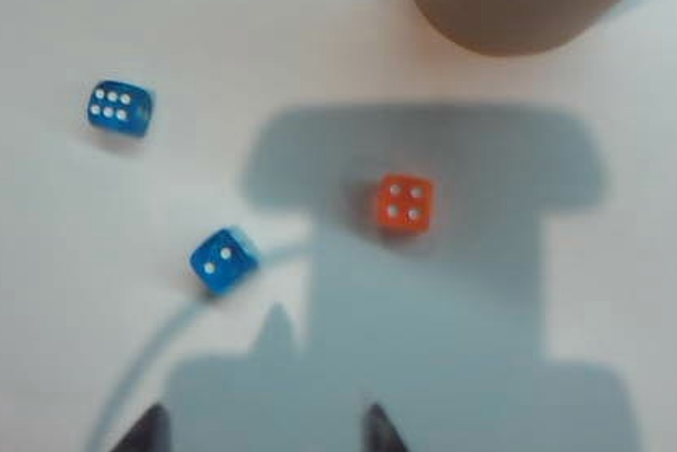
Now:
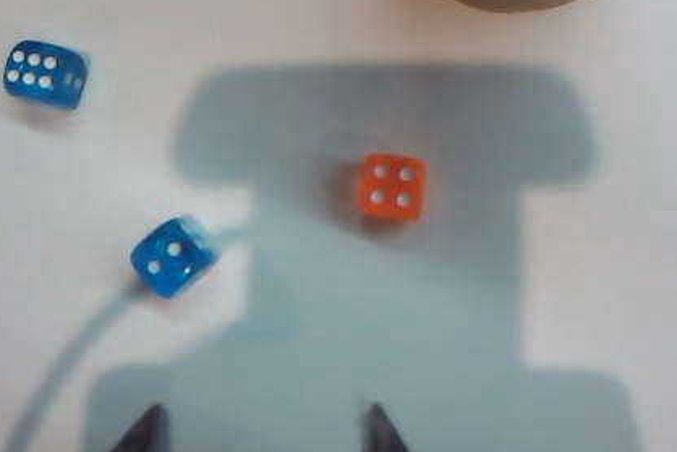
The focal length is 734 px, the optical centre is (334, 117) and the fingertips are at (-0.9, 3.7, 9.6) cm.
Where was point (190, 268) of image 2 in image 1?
[238, 269]
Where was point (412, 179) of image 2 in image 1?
[421, 196]
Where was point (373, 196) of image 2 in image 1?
[389, 211]
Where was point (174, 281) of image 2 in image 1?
[225, 279]
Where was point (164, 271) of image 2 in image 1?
[217, 271]
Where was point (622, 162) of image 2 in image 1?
[629, 185]
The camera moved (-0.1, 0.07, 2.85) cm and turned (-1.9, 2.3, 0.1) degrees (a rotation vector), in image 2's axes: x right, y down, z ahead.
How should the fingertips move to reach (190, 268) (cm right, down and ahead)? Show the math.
Same point in image 1: (238, 269)
Lens distortion: small
Without the rotation = (238, 269) rotated by (1.9, -2.3, -0.1) degrees = (209, 245)
Disparity in y = 245 - 268 = -23 px
Pixels from centre = 245 - 117 = 128 px
Depth = (focal length * move down - pixels from centre * move ahead) / disparity = (734 * 0.07 - 128 * 2.85) / (-23) = (51.38 - 364.8) / (-23) = -313.42 / (-23) = 13.6 cm
Right of the camera = (x - centre x) * depth / focal length = (190 - 334) * 13.6 / 734 = -2.7 cm
Down from the camera = (y - centre y) * depth / focal length = (268 - 117) * 13.6 / 734 = 2.8 cm
Offset = (right, down, depth) - fingertips = (-2.7, 2.8, 13.6) - (-0.9, 3.7, 9.6) = (-1.8, -0.9, 4.0) cm
Is that point where the fingertips would close? no
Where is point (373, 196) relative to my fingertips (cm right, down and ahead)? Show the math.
Same point in image 1: (389, 211)
Lens distortion: small, but the point shifts too little to triangulate reliably
Depth by eye ≈ 13.6 cm
Right of the camera = (x - centre x) * depth / focal length = (373 - 334) * 13.6 / 734 = 0.7 cm
Down from the camera = (y - centre y) * depth / focal length = (196 - 117) * 13.6 / 734 = 1.5 cm
Offset = (right, down, depth) - fingertips = (0.7, 1.5, 13.6) - (-0.9, 3.7, 9.6) = (1.6, -2.2, 4.0) cm
Is that point where the fingertips would close? no
